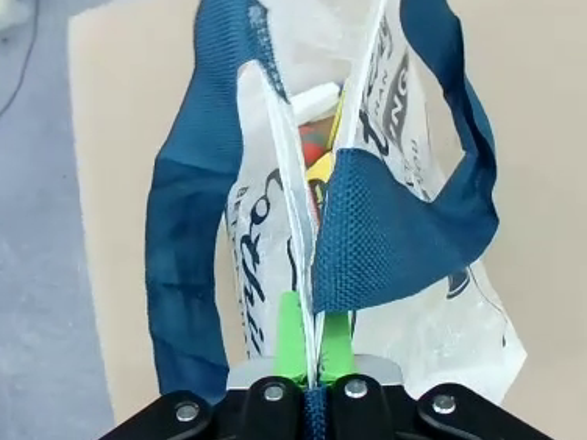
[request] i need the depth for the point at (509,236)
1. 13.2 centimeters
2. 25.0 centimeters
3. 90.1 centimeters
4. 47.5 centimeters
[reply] 4
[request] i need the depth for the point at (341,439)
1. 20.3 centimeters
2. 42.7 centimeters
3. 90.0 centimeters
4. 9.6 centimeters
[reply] 4
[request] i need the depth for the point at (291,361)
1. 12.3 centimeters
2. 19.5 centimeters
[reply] 1
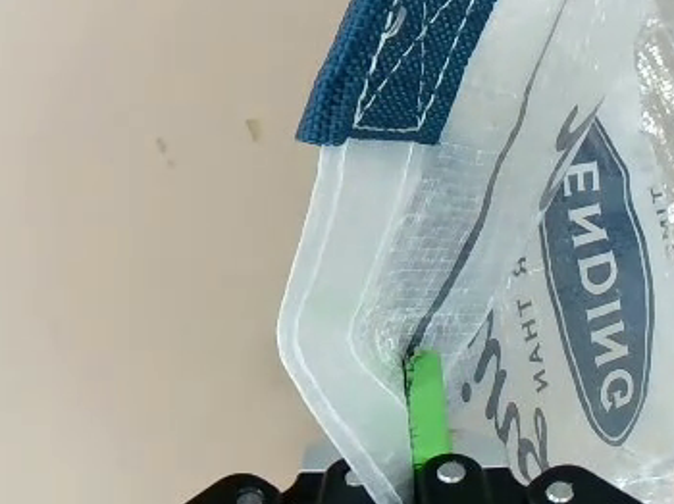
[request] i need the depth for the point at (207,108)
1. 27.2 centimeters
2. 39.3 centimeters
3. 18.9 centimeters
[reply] 2
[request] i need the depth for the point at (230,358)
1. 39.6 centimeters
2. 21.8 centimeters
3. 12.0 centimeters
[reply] 1
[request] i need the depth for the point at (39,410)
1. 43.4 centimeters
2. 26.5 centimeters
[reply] 1
